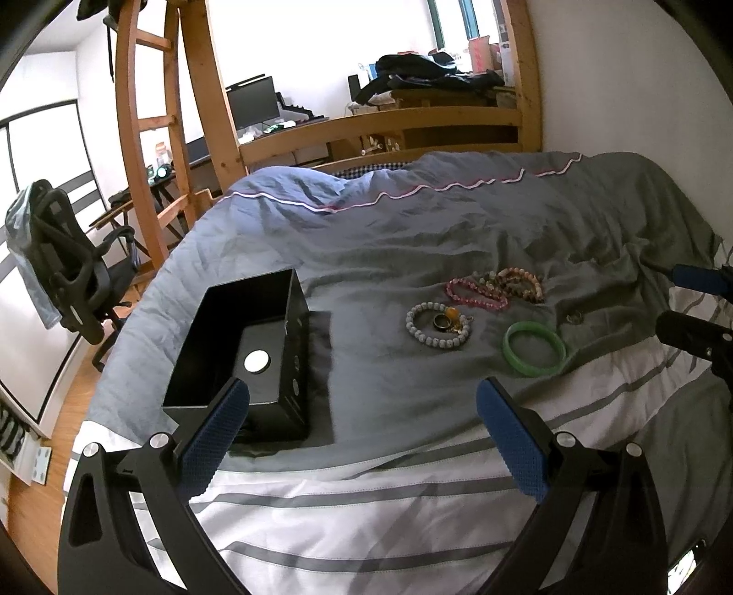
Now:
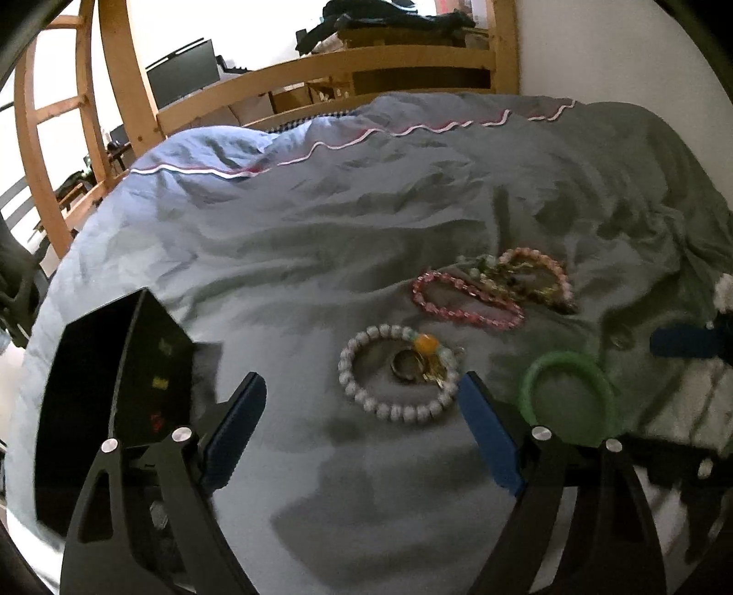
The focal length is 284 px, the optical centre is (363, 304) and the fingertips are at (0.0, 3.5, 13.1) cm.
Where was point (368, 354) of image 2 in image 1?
[421, 315]
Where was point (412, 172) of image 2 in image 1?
[448, 220]
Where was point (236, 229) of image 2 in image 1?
[331, 248]
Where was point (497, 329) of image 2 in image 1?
[493, 309]
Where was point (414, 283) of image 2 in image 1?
[447, 284]
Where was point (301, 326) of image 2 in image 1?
[384, 302]
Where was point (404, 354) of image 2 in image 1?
[440, 316]
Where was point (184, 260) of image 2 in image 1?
[294, 263]
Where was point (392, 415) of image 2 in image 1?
[433, 344]
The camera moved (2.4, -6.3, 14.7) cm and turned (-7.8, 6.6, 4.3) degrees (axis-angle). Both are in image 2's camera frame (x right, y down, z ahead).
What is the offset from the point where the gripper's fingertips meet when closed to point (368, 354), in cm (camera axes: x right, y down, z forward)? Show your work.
In image 1: (421, 315)
Lens distortion: small
Corrected for the turn = (421, 315) rotated by (7.8, -6.6, -4.3) degrees = (387, 273)
Shift in y = 273 - 354 = -81 px
Pixels from centre = 273 - 304 = -31 px
Depth = (focal length * move down - pixels from centre * move ahead) / shift = (284 * (-6.3) - (-31) * 14.7) / (-81) = (-1789.2 - (-455.7)) / (-81) = -1333.5 / (-81) = 16.5 cm
Right of the camera = (x - centre x) * depth / focal length = (368 - 363) * 16.5 / 284 = 0.3 cm
Down from the camera = (y - centre y) * depth / focal length = (354 - 304) * 16.5 / 284 = 2.9 cm
From the fingertips = (right, down, depth) - fingertips = (0.3, 2.9, 16.5) - (0.0, 3.5, 13.1) = (0.3, -0.6, 3.4) cm
Between the fingers? no
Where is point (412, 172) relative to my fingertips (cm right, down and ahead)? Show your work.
In image 1: (448, 220)
Lens distortion: small
Corrected for the turn = (448, 220) rotated by (7.8, -6.6, -4.3) degrees = (409, 174)
Shift in x = 409 - 412 = -3 px, too small to triangulate
Estimated depth: about 26.8 cm
Right of the camera: about 5.0 cm
Down from the camera: about -13.7 cm
From the fingertips = (right, down, depth) - fingertips = (5.0, -13.7, 26.8) - (0.0, 3.5, 13.1) = (5.0, -17.2, 13.7) cm
Between the fingers? no
